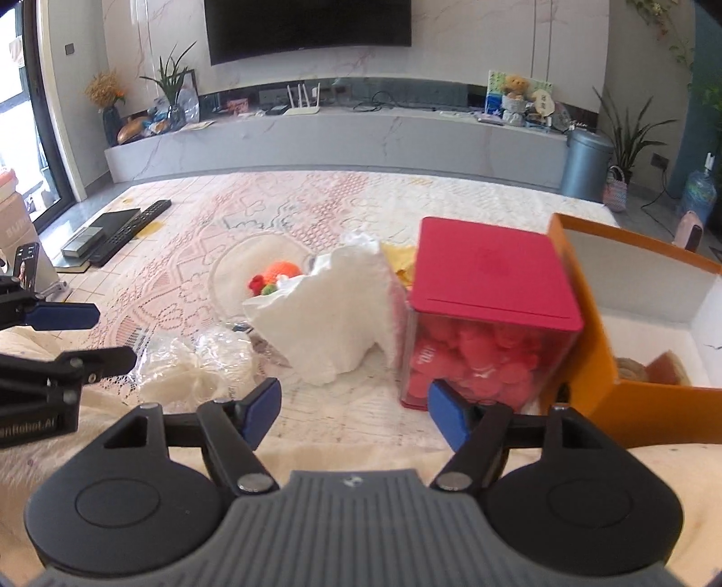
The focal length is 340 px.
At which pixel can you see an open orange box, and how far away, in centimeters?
(632, 384), 14.8 centimeters

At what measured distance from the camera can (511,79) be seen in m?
1.408

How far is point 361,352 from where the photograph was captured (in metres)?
0.307

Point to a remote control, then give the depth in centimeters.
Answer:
[131,230], 52.4 centimeters

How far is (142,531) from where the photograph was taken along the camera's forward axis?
38mm

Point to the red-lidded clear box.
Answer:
(488, 316)

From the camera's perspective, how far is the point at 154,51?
149.7 centimetres

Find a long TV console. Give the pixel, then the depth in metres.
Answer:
(361,135), 1.631 metres

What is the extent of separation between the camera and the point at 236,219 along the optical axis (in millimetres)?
532

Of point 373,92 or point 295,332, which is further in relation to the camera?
point 373,92

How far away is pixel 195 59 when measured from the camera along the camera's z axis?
157.5cm

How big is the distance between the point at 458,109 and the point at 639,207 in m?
1.315

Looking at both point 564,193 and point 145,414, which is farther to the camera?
point 564,193

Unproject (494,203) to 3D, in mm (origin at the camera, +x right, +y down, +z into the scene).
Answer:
(247, -180, 553)

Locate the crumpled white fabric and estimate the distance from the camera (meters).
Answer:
(325, 311), 0.254 meters

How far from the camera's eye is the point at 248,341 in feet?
0.914

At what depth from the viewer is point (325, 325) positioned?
0.870 ft

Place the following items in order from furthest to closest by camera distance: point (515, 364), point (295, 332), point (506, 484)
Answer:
point (295, 332), point (515, 364), point (506, 484)

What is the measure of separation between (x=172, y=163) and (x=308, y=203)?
1.912 m

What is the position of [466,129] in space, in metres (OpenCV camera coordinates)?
(0.564, -0.893, 1.505)

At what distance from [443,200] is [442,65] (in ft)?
4.905

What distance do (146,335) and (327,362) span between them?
23.2cm
